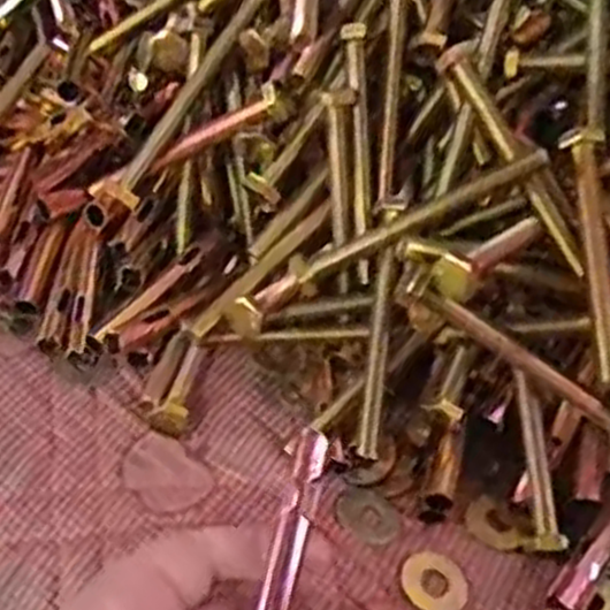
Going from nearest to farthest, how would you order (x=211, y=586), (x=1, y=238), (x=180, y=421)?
(x=211, y=586)
(x=180, y=421)
(x=1, y=238)

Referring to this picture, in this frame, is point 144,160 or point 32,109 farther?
point 32,109

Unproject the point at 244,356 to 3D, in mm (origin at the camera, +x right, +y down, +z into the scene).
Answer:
(-27, 22, 385)

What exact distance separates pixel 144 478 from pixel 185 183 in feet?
0.44

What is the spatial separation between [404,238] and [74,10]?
0.680 feet

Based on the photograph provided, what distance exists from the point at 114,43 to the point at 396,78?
135mm

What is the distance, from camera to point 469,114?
374 mm

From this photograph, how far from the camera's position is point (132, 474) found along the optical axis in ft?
1.10

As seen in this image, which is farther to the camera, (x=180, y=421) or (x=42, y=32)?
(x=42, y=32)

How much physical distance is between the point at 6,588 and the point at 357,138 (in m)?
0.23

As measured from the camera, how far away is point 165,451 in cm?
34.3

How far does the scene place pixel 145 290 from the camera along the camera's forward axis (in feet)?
1.22

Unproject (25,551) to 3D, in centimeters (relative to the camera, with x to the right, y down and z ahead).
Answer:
(-10.3, 9.1, 31.7)

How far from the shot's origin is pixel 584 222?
0.34 m

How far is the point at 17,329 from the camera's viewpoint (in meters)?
0.37

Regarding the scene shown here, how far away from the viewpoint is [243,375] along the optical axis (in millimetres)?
379

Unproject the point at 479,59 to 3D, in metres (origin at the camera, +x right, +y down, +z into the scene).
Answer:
(0.069, -0.099, 0.371)

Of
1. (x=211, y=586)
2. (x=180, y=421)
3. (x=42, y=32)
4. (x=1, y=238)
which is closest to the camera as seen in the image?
(x=211, y=586)

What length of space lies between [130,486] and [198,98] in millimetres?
170

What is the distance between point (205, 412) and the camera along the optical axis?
36.0 cm

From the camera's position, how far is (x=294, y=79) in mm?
380

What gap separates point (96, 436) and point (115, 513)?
3.4cm
